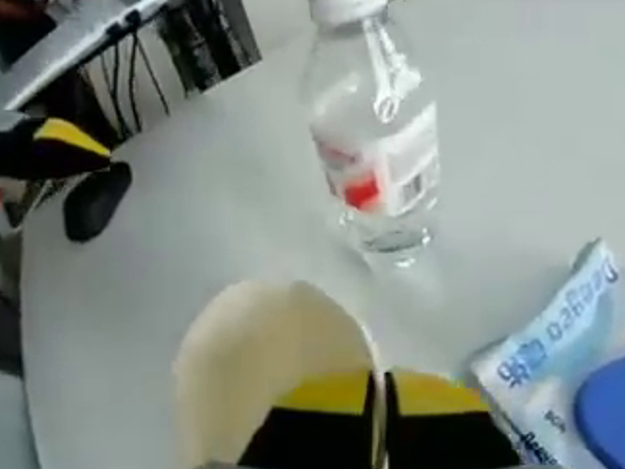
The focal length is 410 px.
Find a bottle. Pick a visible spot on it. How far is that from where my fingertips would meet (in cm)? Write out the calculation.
Where the fingertips would meet: at (409, 357), depth: about 12.8 cm
Bottle: at (367, 95), depth: about 16.0 cm
Ahead = object depth - fingertip depth = 16.0 - 12.8 = 3.2 cm
Right of the fingertips: about -1.5 cm
Down from the fingertips: about -9.4 cm
Straight-line distance = sqrt(ahead^2 + right^2 + down^2) = sqrt(3.2^2 + (-1.5)^2 + (-9.4)^2) = 10.0 cm
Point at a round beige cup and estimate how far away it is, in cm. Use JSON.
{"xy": [251, 361], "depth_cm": 11.7}
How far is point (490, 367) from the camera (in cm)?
18.0
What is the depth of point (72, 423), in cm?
19.2
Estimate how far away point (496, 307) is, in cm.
22.0
